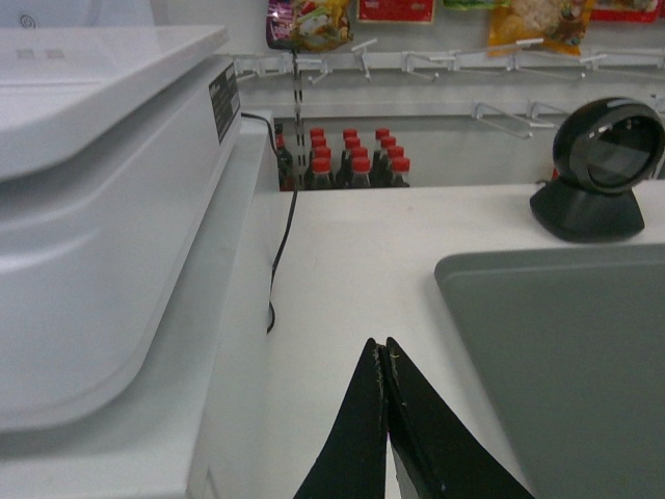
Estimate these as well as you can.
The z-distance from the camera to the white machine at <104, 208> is 10.2 cm.
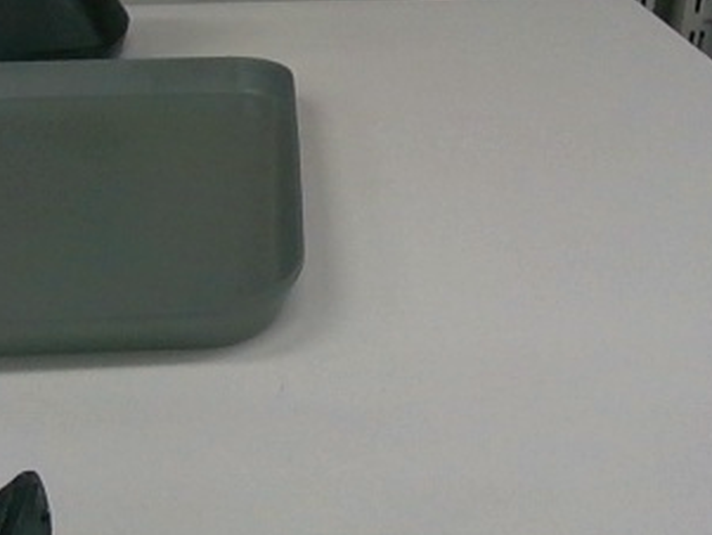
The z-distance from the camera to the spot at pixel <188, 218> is 39.4 cm.
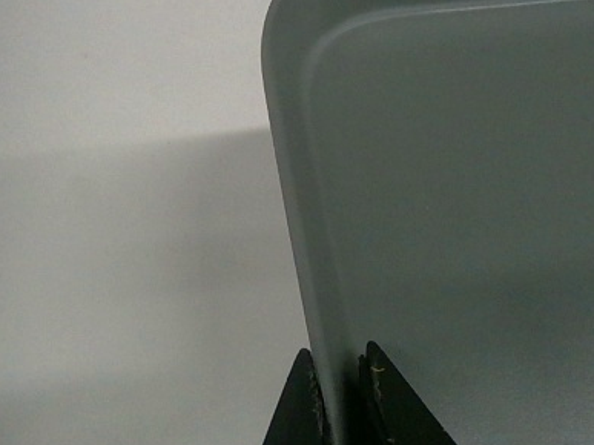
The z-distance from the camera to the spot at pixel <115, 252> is 19.5 cm.
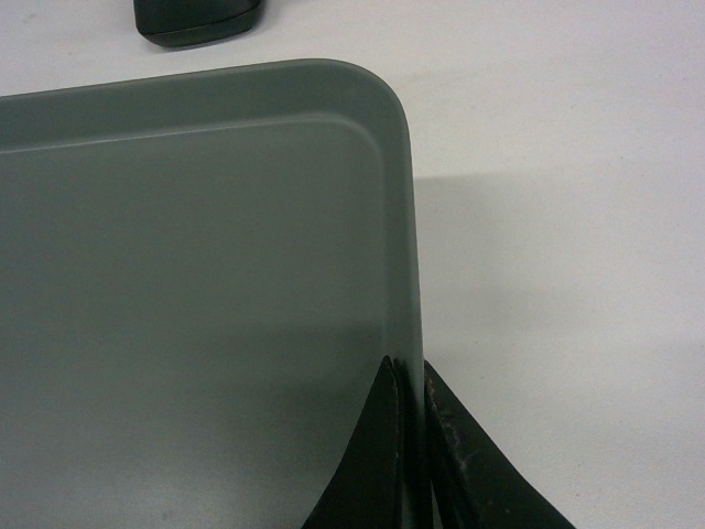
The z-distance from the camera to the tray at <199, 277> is 12.7 cm.
